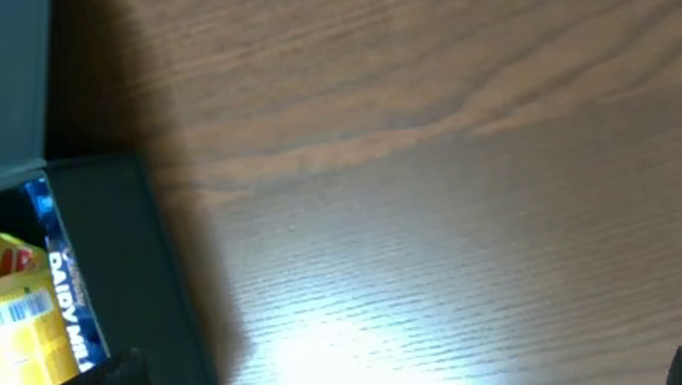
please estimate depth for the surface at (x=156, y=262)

0.360 meters.

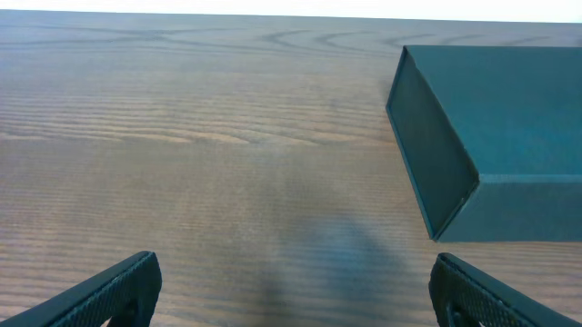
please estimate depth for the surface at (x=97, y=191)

0.271 meters.

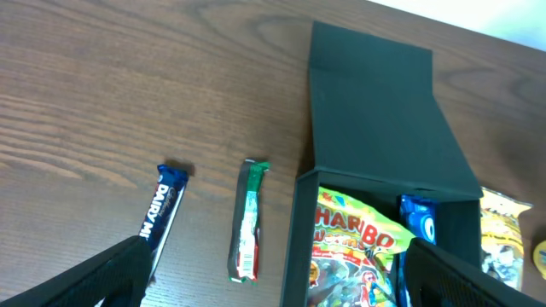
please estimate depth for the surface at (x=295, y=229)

0.326 meters.

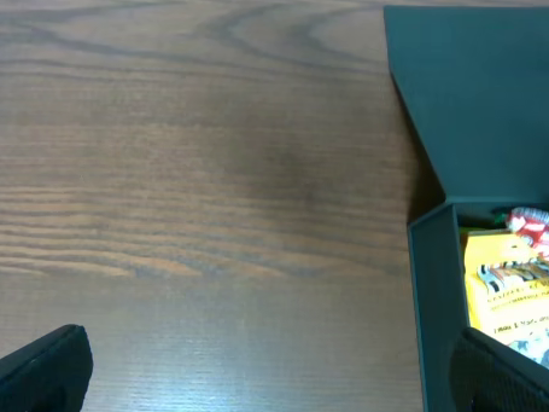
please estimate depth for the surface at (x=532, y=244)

0.280 meters.

